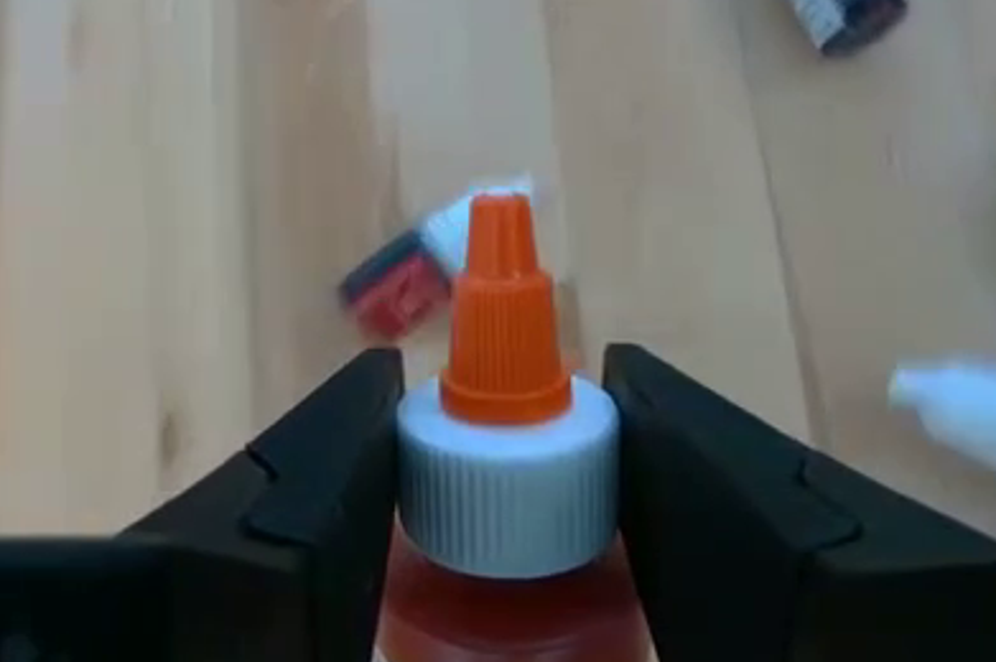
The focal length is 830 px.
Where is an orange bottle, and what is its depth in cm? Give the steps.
Location: (510, 597)
Edge pixels: (401, 445), (617, 445)
Size in pixels = 617 - 401 = 216 px
Physical size ≈ 2.3 cm
Distance = focal length * physical size / size in pixels = 830 * 2.3 / 216 = 8.8 cm
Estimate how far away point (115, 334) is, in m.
0.210
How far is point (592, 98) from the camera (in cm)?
19.2
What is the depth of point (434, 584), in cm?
9.0
